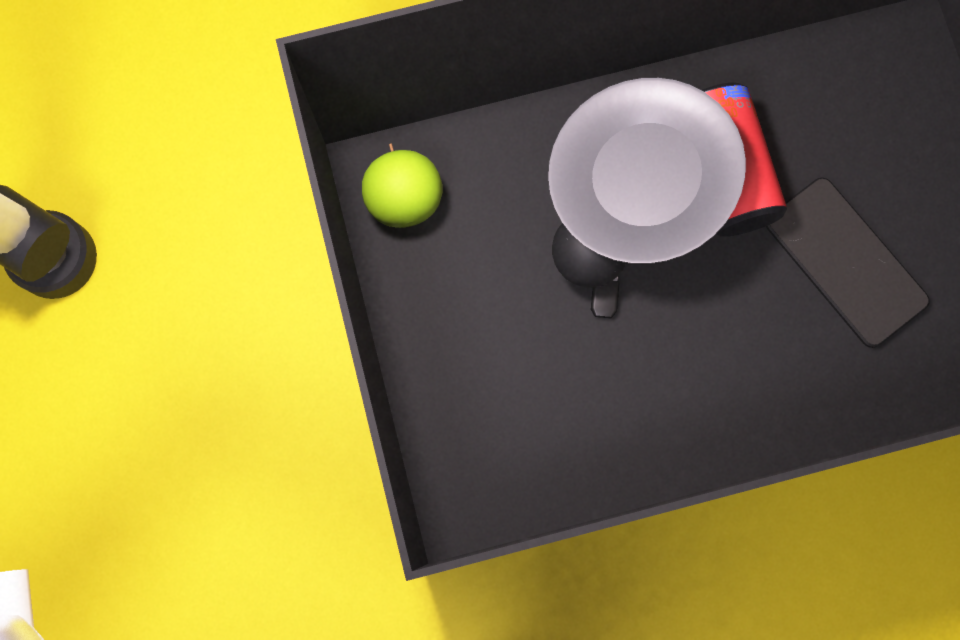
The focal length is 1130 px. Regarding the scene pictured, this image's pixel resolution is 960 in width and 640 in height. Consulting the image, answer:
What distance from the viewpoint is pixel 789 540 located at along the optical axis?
97.6 centimetres

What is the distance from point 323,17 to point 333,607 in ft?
1.774

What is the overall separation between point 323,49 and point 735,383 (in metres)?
0.454

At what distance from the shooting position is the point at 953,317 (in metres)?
1.009

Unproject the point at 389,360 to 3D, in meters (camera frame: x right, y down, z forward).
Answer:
(-0.080, 0.036, 1.005)

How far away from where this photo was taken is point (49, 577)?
0.974 metres

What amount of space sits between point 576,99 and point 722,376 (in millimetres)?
287

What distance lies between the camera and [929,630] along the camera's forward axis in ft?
3.154

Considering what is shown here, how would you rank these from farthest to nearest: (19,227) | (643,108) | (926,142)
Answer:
1. (926,142)
2. (643,108)
3. (19,227)

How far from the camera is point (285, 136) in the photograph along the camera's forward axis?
104.8 cm

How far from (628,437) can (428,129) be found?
33.4cm

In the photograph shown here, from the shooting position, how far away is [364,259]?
1.022 metres

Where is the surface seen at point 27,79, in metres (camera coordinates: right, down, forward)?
(-0.423, -0.225, 1.060)

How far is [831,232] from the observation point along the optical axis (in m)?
1.016

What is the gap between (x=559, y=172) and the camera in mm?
968

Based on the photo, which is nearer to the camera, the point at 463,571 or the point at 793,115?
the point at 463,571

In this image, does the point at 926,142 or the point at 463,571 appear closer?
the point at 463,571

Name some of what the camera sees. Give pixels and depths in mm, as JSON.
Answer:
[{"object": "plug", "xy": [605, 299], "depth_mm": 1003}, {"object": "phone", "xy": [848, 263], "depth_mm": 1010}]
